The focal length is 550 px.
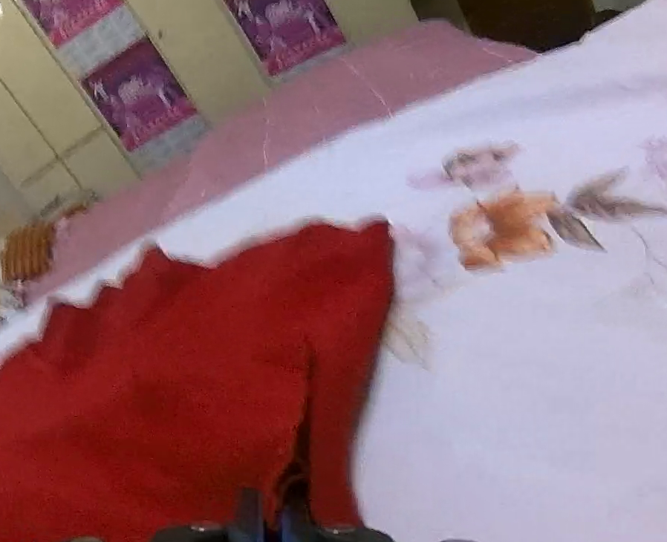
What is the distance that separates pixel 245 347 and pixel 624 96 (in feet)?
0.816

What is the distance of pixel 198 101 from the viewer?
233.9cm

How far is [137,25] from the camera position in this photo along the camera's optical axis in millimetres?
2120

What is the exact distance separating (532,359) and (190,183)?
1.354 m

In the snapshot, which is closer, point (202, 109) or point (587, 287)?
point (587, 287)

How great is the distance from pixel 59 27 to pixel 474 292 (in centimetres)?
247.8

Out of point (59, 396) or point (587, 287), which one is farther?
point (59, 396)

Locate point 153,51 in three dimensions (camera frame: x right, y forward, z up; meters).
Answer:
(-0.750, 2.190, 0.993)

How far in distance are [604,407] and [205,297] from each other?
20.4 cm

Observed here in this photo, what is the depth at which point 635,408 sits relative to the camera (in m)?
0.134

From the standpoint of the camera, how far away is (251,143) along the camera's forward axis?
1.451 metres

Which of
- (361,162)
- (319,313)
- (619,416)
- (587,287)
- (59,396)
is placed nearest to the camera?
(619,416)

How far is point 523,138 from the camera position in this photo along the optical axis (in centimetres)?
28.2

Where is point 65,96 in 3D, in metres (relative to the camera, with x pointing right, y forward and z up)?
(-1.179, 2.215, 0.847)

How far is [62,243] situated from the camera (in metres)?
1.866

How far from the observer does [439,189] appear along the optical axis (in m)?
0.280

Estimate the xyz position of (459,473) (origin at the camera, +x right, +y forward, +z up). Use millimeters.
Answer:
(37, 146, -56)

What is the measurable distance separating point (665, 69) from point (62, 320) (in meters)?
0.419

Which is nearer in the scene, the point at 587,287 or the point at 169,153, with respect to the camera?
the point at 587,287

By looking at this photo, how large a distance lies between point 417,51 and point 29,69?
171.3 cm

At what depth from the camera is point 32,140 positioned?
2.275m

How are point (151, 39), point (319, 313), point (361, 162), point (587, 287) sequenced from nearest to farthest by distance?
point (587, 287) → point (319, 313) → point (361, 162) → point (151, 39)

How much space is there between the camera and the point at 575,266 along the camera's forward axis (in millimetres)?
191
